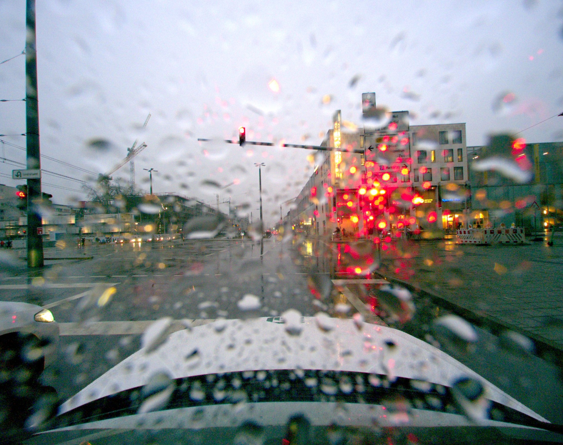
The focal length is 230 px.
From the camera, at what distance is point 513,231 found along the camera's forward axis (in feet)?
47.7

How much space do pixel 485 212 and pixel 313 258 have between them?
139 ft

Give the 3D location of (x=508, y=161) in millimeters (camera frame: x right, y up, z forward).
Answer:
(46631, 12254, 47306)

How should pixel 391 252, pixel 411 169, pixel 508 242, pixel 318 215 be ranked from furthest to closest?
pixel 318 215 → pixel 508 242 → pixel 391 252 → pixel 411 169

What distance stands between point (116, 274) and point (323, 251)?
50807mm

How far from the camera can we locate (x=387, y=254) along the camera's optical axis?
39.9ft

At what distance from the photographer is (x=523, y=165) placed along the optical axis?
47159 millimetres

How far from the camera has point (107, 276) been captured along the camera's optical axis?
7.86 m

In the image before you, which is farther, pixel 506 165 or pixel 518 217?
pixel 506 165

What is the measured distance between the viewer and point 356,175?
10.9m

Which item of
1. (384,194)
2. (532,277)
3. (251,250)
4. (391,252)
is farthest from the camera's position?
(384,194)

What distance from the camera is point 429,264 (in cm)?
870

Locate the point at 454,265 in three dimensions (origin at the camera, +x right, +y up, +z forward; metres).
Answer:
(6.24, -1.52, 8.22)

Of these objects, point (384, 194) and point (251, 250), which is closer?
point (251, 250)

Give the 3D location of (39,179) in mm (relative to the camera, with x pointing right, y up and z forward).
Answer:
(-10540, 1847, 10165)

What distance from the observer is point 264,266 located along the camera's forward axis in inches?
384

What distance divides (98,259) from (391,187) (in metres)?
45.5

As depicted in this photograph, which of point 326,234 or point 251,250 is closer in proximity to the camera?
point 251,250

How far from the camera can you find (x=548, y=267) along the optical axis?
6.83 meters

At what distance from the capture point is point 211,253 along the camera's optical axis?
14956 mm

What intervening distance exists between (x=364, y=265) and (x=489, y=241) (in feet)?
37.3

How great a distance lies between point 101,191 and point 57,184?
81123 millimetres

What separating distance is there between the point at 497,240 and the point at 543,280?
12.0m
